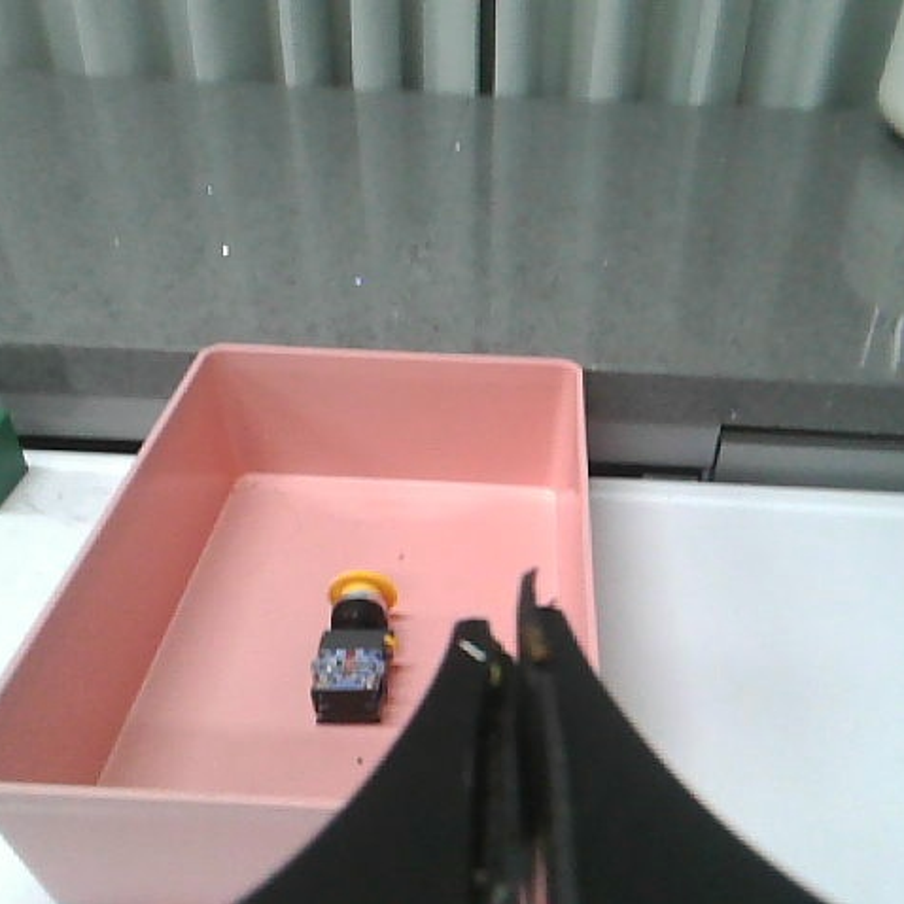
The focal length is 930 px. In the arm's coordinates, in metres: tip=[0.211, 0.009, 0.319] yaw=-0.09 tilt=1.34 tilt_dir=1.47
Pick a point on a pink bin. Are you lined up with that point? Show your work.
Pink bin: pixel (146, 755)
Going straight down, the gripper lands: below the image
Gap right in the image ≈ -0.174 m
Gap up in the image ≈ 0.213 m
Image right, in the arm's axes = (cos(yaw), sin(yaw)) = (cos(-0.09), sin(-0.09)) = (0.996, -0.090)
Image up, in the arm's axes = (-sin(yaw), cos(yaw)) = (0.090, 0.996)
Move = gap right * image right + gap up * image up = -0.174 * (0.996, -0.090) + 0.213 * (0.090, 0.996) = (-0.154, 0.228) m
Goal = tip + move = (0.211, 0.009) + (-0.154, 0.228) = (0.057, 0.237) m
Length of the move = sqrt((-0.154)^2 + 0.228^2) = 0.275 m
Lined up (within 0.02 m)? 0.275 >= 0.02, so no
